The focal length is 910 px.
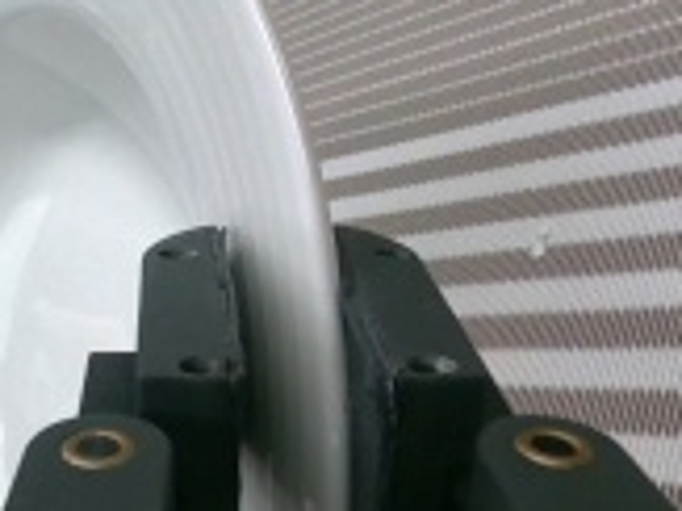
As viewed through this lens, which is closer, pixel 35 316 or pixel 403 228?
pixel 35 316

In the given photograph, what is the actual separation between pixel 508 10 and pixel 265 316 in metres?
0.289

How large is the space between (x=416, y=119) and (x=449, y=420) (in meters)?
0.285

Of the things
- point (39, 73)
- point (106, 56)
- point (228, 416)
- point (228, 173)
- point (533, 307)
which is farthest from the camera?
point (533, 307)

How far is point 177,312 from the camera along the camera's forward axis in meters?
0.084

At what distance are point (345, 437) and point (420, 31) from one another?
12.84 inches

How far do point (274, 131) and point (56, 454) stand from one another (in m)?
0.041

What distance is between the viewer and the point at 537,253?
272 millimetres

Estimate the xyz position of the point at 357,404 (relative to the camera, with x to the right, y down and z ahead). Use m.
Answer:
(0.001, 0.013, 0.083)

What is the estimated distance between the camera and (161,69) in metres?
0.120

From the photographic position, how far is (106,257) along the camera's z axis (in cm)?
17.5

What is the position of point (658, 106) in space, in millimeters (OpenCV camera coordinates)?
(89, -43, 277)

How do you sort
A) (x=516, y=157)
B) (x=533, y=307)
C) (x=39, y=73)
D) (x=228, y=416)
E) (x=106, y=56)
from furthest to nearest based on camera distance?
(x=516, y=157) → (x=533, y=307) → (x=39, y=73) → (x=106, y=56) → (x=228, y=416)

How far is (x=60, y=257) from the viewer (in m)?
0.187

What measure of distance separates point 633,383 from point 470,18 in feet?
0.620

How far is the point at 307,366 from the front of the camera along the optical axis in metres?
0.088

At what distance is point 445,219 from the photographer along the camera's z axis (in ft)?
1.008

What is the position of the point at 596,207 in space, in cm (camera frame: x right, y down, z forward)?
(7.0, -1.4, 26.9)

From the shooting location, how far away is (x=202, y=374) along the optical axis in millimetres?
75

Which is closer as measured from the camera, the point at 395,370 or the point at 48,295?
the point at 395,370

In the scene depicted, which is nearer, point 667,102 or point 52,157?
point 52,157

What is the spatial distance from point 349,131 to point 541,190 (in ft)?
0.370

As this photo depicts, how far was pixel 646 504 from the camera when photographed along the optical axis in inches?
2.63
